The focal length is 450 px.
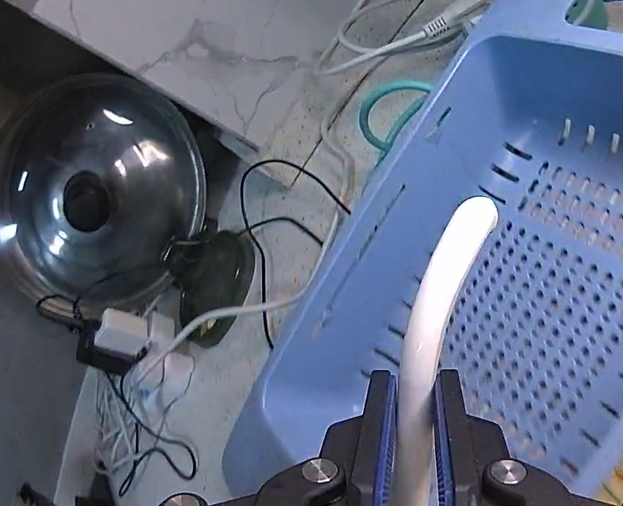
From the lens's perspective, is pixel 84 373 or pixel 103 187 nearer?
pixel 103 187

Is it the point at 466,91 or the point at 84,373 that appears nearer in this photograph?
the point at 466,91

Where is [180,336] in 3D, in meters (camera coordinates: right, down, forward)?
(-0.116, 0.071, 0.377)

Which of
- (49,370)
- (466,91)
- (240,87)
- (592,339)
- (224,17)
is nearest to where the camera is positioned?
(592,339)

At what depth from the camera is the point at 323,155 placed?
1.466 ft

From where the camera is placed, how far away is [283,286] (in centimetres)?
41.8

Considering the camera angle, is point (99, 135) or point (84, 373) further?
point (84, 373)

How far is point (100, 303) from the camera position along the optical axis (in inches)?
21.93

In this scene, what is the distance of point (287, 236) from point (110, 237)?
0.812ft

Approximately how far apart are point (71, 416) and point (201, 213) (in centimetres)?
49.0

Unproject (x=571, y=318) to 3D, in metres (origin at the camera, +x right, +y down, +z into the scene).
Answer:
(0.136, 0.035, 0.207)

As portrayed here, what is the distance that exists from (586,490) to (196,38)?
1.395 ft

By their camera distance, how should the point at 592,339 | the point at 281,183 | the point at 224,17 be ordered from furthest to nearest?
the point at 281,183
the point at 224,17
the point at 592,339

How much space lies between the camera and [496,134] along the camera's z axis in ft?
0.865

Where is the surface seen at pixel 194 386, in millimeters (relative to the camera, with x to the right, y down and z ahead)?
(-137, 147, 485)

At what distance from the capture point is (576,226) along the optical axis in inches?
8.76

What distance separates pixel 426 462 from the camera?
11.6 centimetres

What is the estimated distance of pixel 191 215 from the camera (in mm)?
559

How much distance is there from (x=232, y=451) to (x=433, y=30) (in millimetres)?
324

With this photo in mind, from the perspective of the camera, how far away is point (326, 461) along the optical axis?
3.37 inches

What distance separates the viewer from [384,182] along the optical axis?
0.795ft

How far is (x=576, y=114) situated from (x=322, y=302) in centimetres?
19.0

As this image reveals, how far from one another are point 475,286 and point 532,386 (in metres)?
0.074
